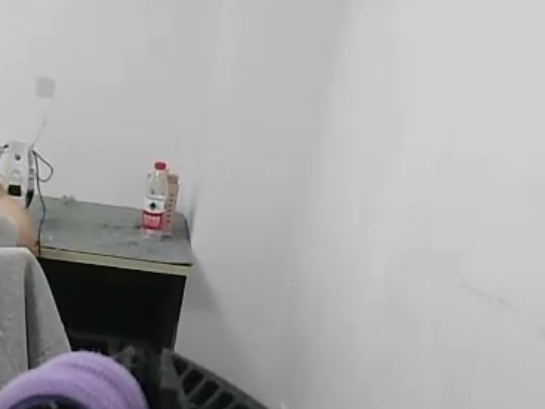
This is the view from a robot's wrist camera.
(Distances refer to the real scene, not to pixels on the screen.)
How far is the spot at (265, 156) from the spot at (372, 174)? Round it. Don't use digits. Forty-four centimetres
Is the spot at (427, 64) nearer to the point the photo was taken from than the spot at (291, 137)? Yes
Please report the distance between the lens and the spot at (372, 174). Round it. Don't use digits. One hundred twenty-eight centimetres
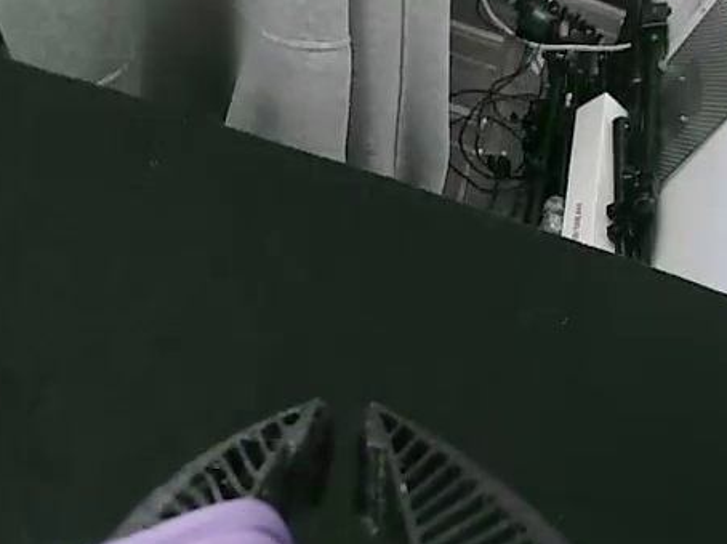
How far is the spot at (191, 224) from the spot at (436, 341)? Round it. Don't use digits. Twelve centimetres
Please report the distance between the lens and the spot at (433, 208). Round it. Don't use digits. Thirty-five centimetres
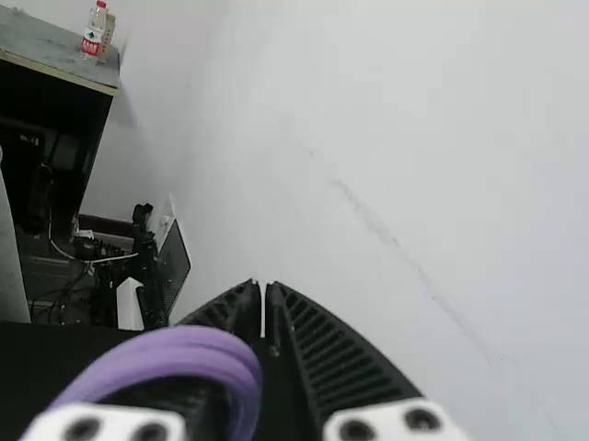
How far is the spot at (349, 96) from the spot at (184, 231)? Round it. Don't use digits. Seventy-seven centimetres
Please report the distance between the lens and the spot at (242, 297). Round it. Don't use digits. Twelve centimetres
